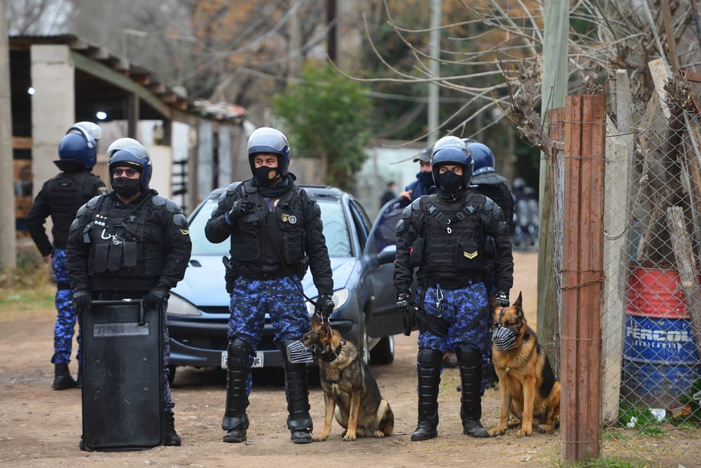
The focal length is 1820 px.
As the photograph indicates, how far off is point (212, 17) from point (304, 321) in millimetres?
64708

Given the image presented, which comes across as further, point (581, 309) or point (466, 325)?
point (466, 325)

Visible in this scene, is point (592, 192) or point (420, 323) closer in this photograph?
point (592, 192)

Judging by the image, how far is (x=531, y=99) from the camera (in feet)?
42.6

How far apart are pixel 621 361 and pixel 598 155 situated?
306 cm

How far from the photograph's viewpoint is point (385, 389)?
56.3 feet

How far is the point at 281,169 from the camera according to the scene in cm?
1254

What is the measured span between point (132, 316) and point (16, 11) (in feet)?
211

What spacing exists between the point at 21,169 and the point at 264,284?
20.5 metres

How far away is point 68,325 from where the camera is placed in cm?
1648

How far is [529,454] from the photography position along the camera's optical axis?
36.7ft

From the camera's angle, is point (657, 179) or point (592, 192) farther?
point (657, 179)

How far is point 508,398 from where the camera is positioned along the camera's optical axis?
12.5m

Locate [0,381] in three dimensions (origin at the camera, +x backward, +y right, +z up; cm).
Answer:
(-1747, -336, -142)

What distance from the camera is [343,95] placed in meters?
45.6

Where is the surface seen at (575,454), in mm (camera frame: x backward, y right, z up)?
(-10000, 1237, -1214)

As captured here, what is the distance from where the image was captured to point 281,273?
12508mm

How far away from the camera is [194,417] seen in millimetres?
14484

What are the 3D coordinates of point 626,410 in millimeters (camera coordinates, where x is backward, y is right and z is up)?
(-12445, 1888, -1206)

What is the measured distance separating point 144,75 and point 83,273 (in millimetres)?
22910

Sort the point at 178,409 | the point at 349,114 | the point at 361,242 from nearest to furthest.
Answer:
1. the point at 178,409
2. the point at 361,242
3. the point at 349,114

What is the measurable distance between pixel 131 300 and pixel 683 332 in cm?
372

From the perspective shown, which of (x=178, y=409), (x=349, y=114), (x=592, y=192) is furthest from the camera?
(x=349, y=114)
